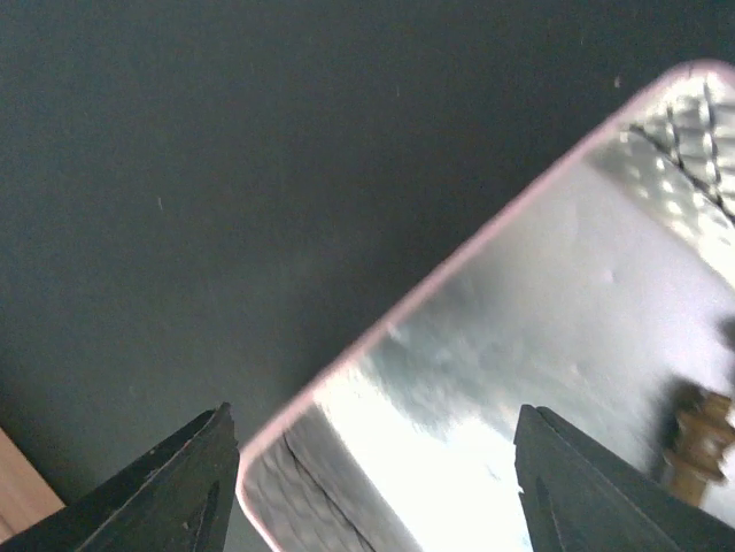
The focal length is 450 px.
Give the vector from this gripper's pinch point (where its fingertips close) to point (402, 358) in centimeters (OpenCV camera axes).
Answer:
(1.2, -0.4, 6.9)

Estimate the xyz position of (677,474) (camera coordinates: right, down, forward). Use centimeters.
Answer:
(10.0, 6.3, 14.2)

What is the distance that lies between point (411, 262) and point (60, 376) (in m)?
0.151

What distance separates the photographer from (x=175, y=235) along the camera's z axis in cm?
17.8

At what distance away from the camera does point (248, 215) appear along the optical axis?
175 mm

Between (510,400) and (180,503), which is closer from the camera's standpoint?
(180,503)

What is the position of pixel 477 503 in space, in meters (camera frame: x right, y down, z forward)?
(0.041, 0.081, 0.161)

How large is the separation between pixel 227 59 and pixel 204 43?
0.040 ft

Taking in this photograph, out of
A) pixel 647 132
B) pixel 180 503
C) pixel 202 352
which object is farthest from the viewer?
pixel 202 352

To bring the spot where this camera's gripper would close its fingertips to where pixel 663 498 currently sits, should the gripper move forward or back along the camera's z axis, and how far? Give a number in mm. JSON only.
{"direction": "back", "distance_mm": 38}

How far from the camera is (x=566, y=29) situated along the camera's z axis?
16.1 centimetres

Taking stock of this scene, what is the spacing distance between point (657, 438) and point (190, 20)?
0.235m

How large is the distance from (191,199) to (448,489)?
0.483 ft

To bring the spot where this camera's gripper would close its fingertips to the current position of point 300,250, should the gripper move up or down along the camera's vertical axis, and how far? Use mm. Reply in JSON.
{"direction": "up", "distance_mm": 44}

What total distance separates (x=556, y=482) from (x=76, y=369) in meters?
0.185

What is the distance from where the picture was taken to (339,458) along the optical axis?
16.7 cm

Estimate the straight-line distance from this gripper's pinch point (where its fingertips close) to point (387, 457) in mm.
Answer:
77

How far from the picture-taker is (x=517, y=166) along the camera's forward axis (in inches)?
6.39

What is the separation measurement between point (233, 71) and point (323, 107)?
0.040 meters

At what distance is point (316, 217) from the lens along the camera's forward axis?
0.171 metres

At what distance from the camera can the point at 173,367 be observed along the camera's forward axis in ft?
0.582

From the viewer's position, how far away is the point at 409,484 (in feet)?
0.538

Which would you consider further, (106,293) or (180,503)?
(106,293)

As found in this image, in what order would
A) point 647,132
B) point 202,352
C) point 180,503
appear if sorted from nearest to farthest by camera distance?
1. point 180,503
2. point 647,132
3. point 202,352

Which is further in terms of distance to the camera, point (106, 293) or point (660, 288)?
point (106, 293)

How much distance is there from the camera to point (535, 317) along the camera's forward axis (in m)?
0.159

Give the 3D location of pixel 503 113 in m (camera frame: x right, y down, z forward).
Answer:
(0.051, -0.060, 0.163)
